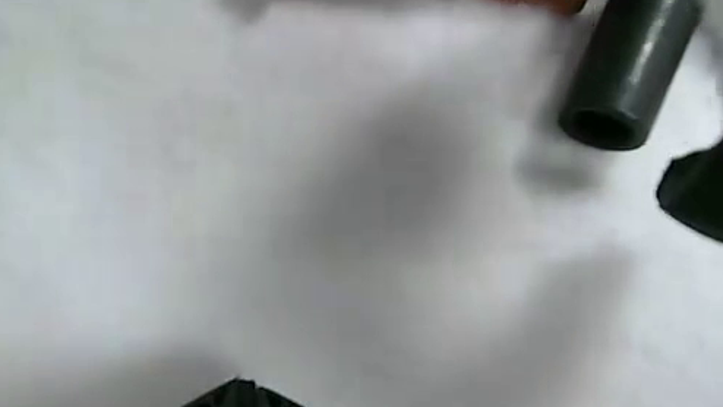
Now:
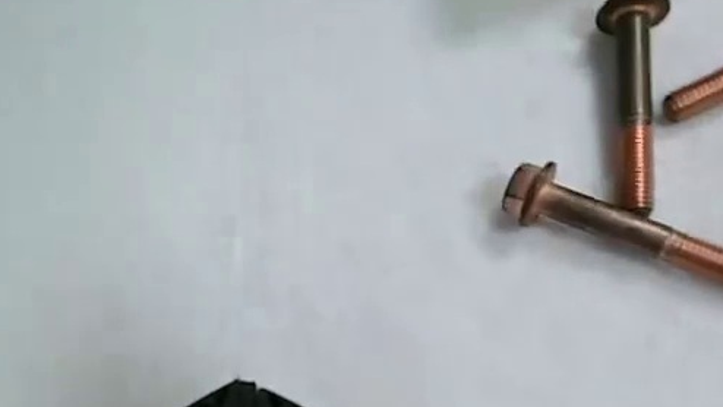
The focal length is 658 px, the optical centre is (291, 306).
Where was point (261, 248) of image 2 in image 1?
out of view
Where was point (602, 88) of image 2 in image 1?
out of view
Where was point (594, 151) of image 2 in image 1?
out of view
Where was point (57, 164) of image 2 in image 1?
out of view
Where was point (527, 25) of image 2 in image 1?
out of view
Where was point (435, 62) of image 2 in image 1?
out of view
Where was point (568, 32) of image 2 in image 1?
out of view
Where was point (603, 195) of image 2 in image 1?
out of view
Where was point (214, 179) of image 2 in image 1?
out of view
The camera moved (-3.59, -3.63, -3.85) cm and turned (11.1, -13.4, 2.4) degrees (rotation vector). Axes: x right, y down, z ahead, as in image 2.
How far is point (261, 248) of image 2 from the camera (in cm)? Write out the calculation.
In image 1: out of view, so can't triangulate
Estimated depth ~ 24.1 cm
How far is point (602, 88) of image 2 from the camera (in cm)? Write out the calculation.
In image 1: out of view, so can't triangulate
Estimated depth ~ 21.8 cm
